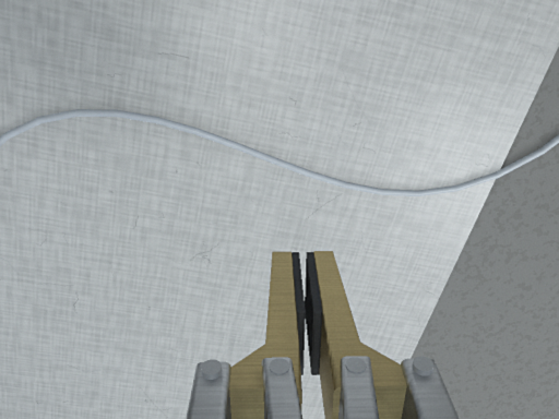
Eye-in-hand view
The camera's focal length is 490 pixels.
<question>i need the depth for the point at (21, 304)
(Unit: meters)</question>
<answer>0.267 m</answer>
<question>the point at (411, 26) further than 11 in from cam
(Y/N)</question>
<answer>N</answer>
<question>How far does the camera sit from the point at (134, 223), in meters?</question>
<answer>0.247 m</answer>
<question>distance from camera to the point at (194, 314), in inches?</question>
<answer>10.8 in</answer>
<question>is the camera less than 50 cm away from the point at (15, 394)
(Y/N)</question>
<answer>Y</answer>
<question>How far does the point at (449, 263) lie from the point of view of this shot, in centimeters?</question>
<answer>26.7 cm</answer>
